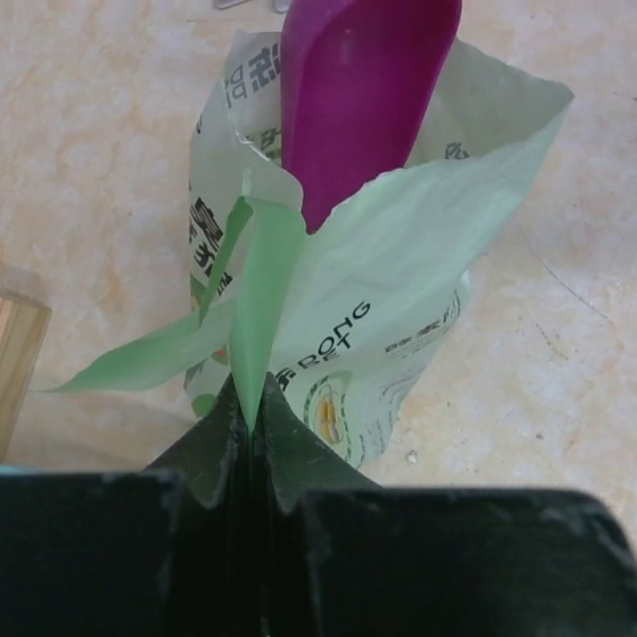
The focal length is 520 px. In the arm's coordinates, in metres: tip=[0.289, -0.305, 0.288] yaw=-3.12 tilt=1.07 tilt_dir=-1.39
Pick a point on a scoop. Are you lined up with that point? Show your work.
Scoop: pixel (364, 60)
Spot straight below the gripper: (353, 404)
Offset right in the picture ≈ 0.034 m
Offset up in the picture ≈ 0.111 m
Picture right, in the arm's axes = (cos(yaw), sin(yaw)) = (cos(-3.12), sin(-3.12)) = (-1.000, -0.022)
Picture up, in the arm's axes = (-sin(yaw), cos(yaw)) = (0.022, -1.000)
Move = offset right × picture right + offset up × picture up = 0.034 × (-1.000, -0.022) + 0.111 × (0.022, -1.000) = (-0.032, -0.112) m
Target = tip + move = (0.289, -0.305) + (-0.032, -0.112) = (0.257, -0.417) m
Distance to move = √((-0.032)² + (-0.112)²) = 0.116 m
Lined up (within 0.02 m)? 0.116 ≥ 0.02, so no
